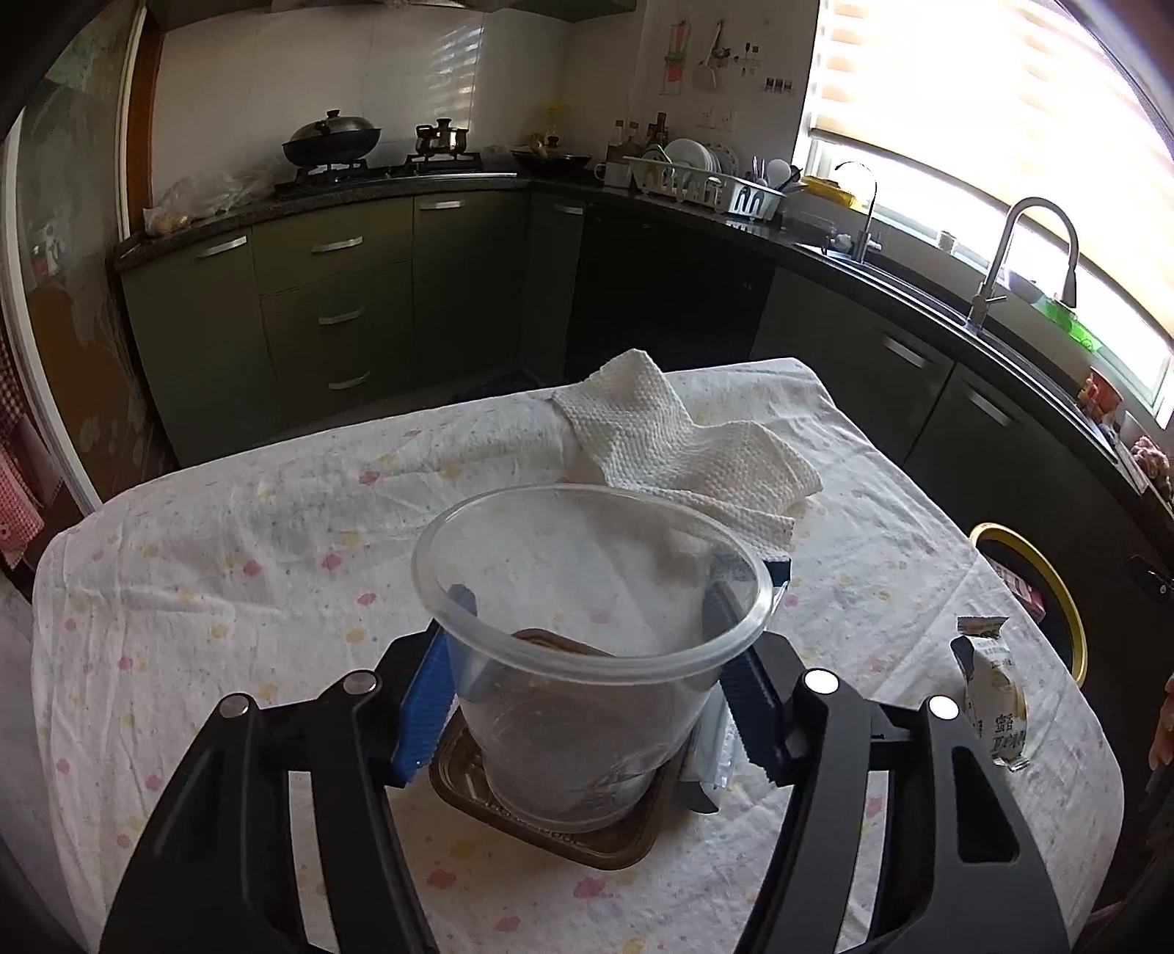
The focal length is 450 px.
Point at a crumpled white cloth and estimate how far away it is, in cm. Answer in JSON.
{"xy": [682, 447], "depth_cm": 26.7}
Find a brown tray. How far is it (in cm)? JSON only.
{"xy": [602, 849], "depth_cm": 9.6}
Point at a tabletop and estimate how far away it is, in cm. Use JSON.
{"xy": [220, 557], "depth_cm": 16.0}
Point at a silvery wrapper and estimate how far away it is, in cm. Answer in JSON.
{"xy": [711, 748], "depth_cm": 12.2}
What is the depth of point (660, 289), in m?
1.012
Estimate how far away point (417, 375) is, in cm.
137.7
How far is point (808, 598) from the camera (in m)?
0.208
